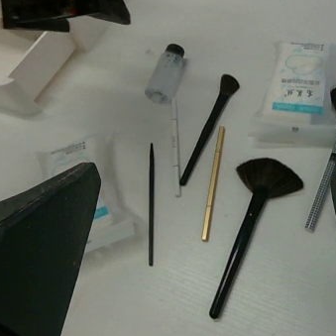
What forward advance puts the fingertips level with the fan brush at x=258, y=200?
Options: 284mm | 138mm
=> 138mm
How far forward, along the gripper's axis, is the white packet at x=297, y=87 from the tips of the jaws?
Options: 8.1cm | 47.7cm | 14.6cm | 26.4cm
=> 26.4cm
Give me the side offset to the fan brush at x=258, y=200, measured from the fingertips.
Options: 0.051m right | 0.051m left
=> 0.051m right
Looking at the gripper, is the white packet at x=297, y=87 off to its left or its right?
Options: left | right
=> right
